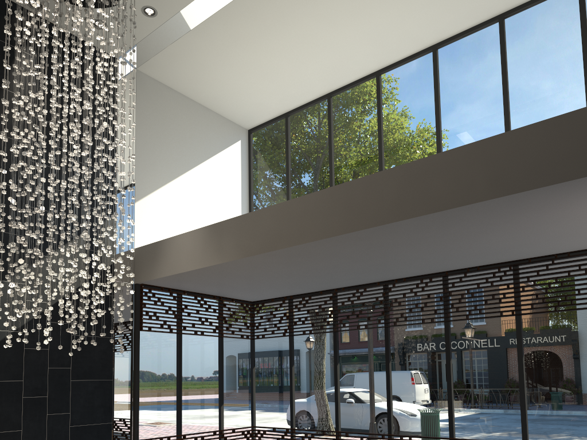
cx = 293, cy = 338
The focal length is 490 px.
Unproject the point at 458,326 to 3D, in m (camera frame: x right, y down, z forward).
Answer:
(2.10, -0.16, 6.30)

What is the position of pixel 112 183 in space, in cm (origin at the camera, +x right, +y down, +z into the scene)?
(-245, -210, 669)

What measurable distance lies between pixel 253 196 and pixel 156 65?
2519 millimetres

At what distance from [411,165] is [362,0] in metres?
3.03

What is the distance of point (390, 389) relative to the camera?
683cm

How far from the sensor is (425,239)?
4.91m

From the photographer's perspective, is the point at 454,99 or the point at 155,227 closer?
the point at 454,99

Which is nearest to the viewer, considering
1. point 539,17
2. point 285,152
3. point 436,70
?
point 539,17

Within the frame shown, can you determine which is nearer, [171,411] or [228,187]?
[171,411]

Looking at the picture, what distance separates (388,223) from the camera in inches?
173

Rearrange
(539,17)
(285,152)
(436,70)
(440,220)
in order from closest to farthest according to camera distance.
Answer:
(440,220), (539,17), (436,70), (285,152)

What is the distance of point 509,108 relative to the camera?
19.9 ft

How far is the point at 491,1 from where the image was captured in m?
5.95

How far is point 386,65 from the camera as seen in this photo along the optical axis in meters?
7.13

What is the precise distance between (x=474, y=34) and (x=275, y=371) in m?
5.50

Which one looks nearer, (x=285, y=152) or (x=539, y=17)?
(x=539, y=17)

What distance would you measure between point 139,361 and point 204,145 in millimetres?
3745

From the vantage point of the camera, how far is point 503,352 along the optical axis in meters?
5.94

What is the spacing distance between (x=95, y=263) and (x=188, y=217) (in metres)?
2.71

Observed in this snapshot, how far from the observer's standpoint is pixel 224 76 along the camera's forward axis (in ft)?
24.0

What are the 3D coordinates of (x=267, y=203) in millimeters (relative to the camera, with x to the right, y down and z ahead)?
(-450, -2340, 8525)

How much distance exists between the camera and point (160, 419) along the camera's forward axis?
7.02 meters

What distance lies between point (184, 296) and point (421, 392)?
12.3 ft
